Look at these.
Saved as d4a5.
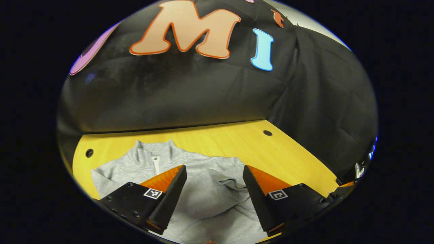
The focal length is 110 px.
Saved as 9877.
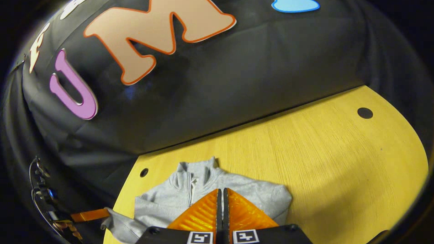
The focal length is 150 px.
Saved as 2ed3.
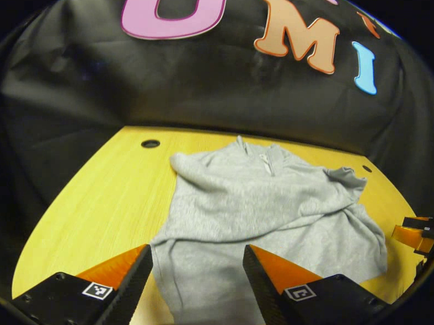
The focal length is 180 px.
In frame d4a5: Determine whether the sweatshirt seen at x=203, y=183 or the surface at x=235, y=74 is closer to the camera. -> The sweatshirt seen at x=203, y=183
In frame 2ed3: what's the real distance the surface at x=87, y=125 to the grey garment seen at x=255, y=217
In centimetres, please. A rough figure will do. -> 58 cm
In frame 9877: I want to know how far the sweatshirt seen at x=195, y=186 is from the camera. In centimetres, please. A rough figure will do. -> 37 cm
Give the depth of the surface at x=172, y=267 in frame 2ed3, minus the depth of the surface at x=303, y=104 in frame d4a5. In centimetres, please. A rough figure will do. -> -35 cm
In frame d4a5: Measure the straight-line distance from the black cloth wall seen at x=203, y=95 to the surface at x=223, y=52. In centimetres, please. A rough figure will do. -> 20 cm
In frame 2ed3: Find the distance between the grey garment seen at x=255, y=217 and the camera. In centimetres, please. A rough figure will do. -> 23 cm
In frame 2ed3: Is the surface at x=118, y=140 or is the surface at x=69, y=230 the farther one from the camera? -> The surface at x=118, y=140
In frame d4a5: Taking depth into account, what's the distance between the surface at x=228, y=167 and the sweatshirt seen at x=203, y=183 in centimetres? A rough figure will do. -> 9 cm
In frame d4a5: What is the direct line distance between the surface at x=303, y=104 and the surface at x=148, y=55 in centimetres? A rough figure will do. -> 83 cm
